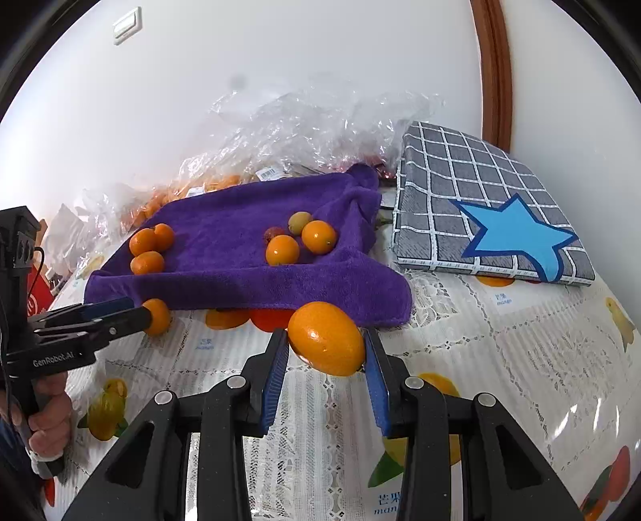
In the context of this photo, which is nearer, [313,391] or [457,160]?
[313,391]

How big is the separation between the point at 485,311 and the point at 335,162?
0.308 metres

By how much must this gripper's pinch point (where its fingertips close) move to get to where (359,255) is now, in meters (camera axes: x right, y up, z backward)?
(0.024, 0.048, -0.044)

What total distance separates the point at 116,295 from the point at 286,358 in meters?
0.252

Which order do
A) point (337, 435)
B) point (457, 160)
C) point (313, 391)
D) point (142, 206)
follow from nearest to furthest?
1. point (337, 435)
2. point (313, 391)
3. point (457, 160)
4. point (142, 206)

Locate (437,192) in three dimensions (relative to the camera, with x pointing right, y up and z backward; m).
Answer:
(0.141, 0.100, -0.274)

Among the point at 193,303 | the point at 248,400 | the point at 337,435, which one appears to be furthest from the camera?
the point at 193,303

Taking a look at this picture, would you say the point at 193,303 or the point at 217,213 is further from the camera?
the point at 217,213

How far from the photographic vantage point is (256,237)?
28.3cm

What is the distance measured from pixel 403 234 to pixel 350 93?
0.232m

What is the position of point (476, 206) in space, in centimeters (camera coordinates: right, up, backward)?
(18.1, 7.8, -24.5)

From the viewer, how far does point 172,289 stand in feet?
0.645

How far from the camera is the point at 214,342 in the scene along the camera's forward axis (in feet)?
0.586

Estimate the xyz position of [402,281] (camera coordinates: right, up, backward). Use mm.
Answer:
(58, -7, -179)

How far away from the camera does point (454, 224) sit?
0.739 ft

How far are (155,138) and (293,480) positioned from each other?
650mm

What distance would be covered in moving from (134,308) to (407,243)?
0.233 meters

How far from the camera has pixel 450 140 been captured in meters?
0.324

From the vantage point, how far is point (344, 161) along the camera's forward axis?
0.358 m

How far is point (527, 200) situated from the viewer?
0.770 feet

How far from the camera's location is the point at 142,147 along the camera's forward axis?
0.419 meters

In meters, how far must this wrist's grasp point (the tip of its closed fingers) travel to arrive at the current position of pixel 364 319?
0.048

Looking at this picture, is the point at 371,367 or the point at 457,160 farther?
the point at 457,160

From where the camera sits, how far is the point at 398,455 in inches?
3.92

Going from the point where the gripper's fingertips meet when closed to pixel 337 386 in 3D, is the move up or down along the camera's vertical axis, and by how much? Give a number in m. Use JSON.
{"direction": "down", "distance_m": 0.033}

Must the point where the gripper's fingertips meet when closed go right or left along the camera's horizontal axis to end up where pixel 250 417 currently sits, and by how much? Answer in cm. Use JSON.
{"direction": "left", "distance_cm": 2.4}
